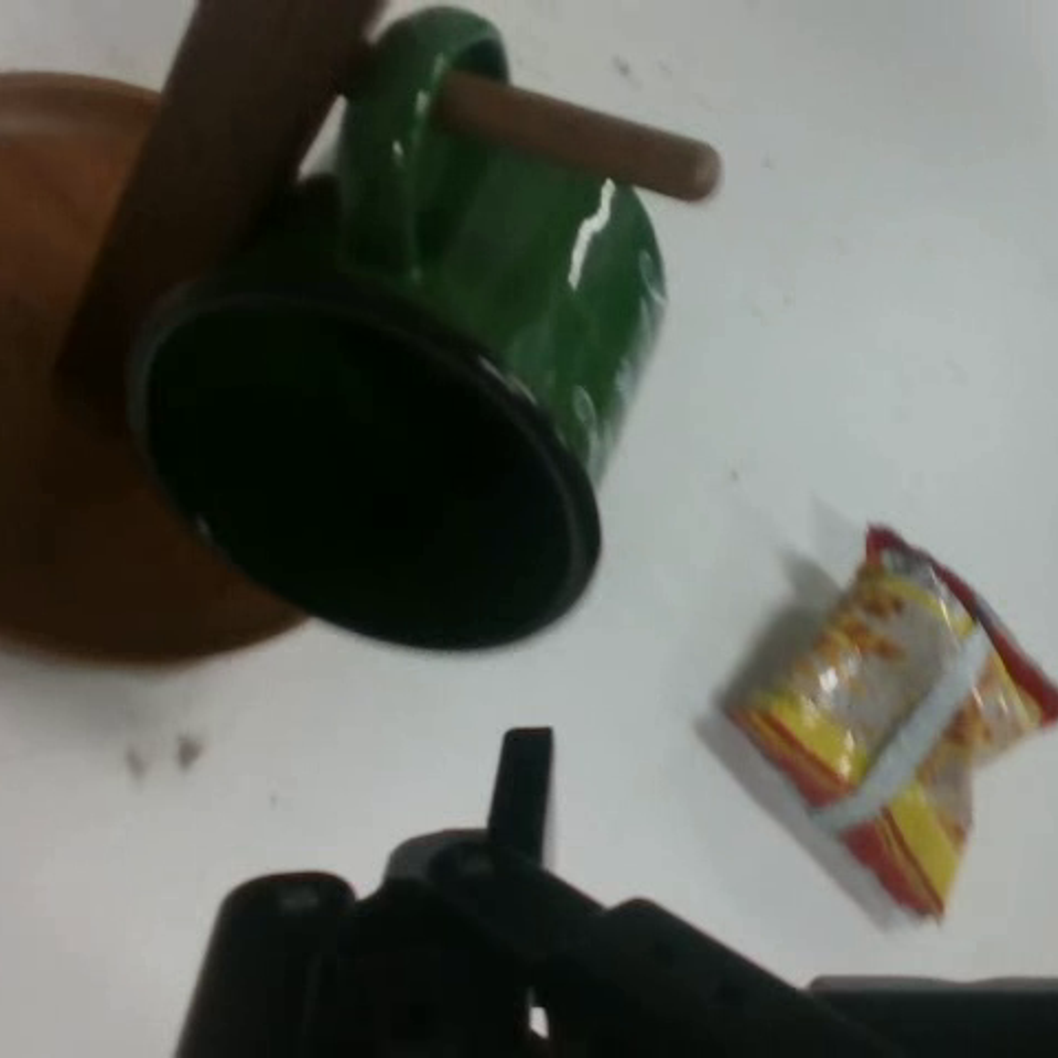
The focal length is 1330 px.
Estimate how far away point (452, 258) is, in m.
0.22
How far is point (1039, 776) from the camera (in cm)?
44.1
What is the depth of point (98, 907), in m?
0.28
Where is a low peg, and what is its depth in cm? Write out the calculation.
Pixel: (576, 135)
Endpoints: (443, 97), (719, 179)
Apparent size = √((719 − 443)² + (179 − 97)²) = 288 px
Real size ≈ 4.7 cm
Distance = focal length × real size ÷ apparent size = 1330 × 4.7 ÷ 288 = 21.7 cm
